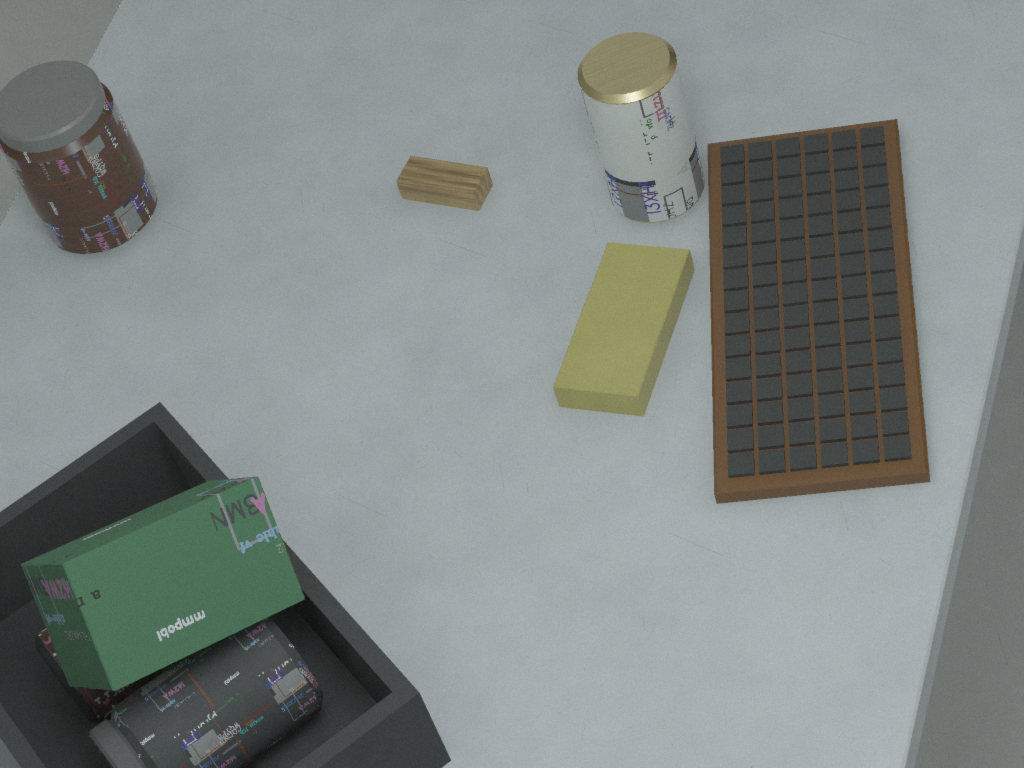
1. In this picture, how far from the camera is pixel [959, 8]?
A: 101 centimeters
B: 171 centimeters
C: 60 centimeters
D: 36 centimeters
B
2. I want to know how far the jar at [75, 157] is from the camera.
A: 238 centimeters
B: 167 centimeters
B
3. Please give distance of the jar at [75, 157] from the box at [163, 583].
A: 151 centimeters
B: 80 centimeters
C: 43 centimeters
C
